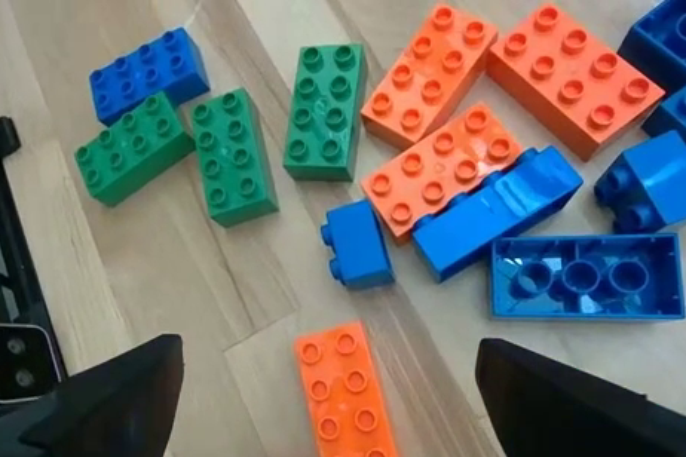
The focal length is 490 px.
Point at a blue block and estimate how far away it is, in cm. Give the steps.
Location: (527, 192)
Opposite edges: (423, 258), (567, 163)
Size in the image = sqrt((567 - 423)^2 + (258 - 163)^2) = 173 px
True size ≈ 6.4 cm
Depth = focal length * true size / size in the image = 490 * 6.4 / 173 = 18.1 cm
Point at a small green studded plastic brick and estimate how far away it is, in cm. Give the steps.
Location: (144, 143)
Opposite edges: (86, 184), (178, 118)
Size in the image = sqrt((178 - 86)^2 + (184 - 118)^2) = 113 px
True size ≈ 6.2 cm
Depth = focal length * true size / size in the image = 490 * 6.2 / 113 = 26.9 cm
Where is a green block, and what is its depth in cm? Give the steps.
Location: (322, 135)
Opposite edges: (317, 178), (333, 46)
Size in the image = sqrt((333 - 317)^2 + (178 - 46)^2) = 133 px
True size ≈ 6.4 cm
Depth = focal length * true size / size in the image = 490 * 6.4 / 133 = 23.6 cm
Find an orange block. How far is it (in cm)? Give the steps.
Location: (438, 67)
Opposite edges: (400, 56), (459, 99)
Size in the image = sqrt((459 - 400)^2 + (99 - 56)^2) = 73 px
True size ≈ 3.4 cm
Depth = focal length * true size / size in the image = 490 * 3.4 / 73 = 22.8 cm
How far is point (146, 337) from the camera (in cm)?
25.8
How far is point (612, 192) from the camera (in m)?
0.19
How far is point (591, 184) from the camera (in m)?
0.21
